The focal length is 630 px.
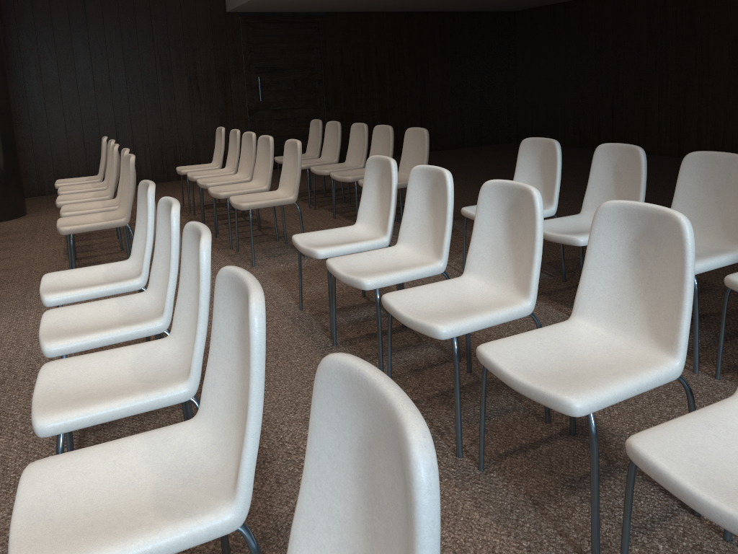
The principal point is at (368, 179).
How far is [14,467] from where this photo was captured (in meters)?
2.31

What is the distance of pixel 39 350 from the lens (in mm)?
3379

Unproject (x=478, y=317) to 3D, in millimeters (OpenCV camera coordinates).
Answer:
(393, 492, 2260)

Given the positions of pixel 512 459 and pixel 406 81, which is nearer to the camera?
pixel 512 459

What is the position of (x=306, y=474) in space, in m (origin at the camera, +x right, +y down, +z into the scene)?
(-0.11, 0.51, 1.09)

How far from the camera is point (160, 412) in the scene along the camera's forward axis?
8.71ft

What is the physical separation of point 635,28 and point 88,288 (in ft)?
29.1

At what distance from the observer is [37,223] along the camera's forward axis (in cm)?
683

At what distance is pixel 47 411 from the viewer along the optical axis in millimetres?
1742

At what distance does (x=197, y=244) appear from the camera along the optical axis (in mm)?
2080

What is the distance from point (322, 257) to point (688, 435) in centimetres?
206

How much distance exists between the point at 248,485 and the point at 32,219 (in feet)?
22.1

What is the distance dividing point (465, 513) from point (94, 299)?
3.08 m

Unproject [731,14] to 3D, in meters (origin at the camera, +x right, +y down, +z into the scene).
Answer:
(4.65, -2.12, 8.11)

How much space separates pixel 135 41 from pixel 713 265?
8.23 meters

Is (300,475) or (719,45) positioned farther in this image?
(719,45)

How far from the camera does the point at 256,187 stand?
18.1 ft

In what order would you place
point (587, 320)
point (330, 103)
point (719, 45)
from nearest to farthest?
point (587, 320)
point (719, 45)
point (330, 103)

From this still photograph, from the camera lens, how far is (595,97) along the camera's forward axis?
10.3m

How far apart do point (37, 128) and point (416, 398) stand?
774 cm

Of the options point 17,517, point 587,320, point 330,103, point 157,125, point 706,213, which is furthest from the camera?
point 330,103

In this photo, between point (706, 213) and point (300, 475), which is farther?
point (706, 213)

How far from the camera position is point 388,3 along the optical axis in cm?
961
